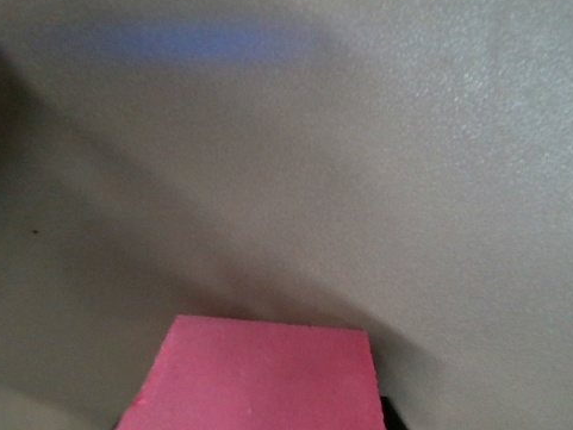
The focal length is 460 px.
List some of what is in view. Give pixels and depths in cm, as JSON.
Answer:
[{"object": "crimson cube", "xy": [250, 425], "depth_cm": 9.7}]

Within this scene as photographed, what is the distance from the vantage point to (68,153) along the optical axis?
12.6 centimetres

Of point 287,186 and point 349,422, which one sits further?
point 287,186

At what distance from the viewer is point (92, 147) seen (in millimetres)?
125

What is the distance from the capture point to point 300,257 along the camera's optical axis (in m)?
0.133

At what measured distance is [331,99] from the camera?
11.9 cm

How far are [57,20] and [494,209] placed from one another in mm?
123

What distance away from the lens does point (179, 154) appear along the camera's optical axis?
4.92 inches

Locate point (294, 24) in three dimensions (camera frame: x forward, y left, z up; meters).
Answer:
(0.114, -0.002, 0.046)

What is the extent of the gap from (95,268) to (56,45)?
61mm

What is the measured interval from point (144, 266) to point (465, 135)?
9.6 centimetres

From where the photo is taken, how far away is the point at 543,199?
12.5cm

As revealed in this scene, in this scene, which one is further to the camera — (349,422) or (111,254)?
(111,254)

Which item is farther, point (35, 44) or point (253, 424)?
point (35, 44)

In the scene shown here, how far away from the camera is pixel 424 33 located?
0.373 ft

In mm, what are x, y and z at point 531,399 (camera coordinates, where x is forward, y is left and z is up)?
(145, -81, -61)

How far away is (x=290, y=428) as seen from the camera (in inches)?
3.82

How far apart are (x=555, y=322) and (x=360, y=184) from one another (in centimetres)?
7.5
